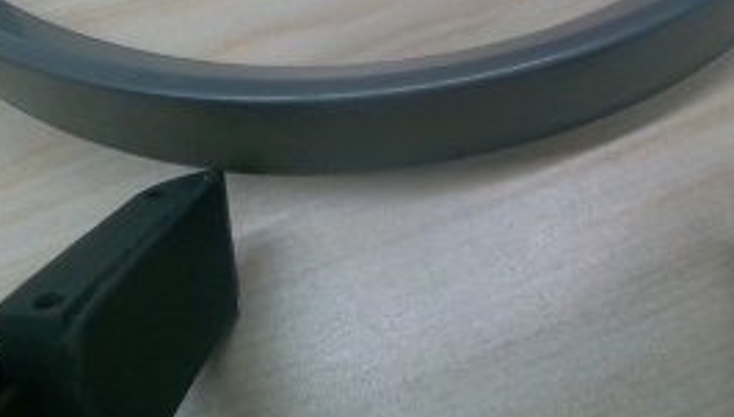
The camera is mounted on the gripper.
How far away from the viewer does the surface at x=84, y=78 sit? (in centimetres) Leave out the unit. 9.8
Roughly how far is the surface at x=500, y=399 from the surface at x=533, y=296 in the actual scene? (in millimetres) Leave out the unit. 17
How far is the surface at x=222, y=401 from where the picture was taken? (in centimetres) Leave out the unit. 9.8
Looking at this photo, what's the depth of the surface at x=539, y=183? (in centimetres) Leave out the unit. 10.6
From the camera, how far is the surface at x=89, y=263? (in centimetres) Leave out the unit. 6.9
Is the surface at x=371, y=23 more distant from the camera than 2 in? yes
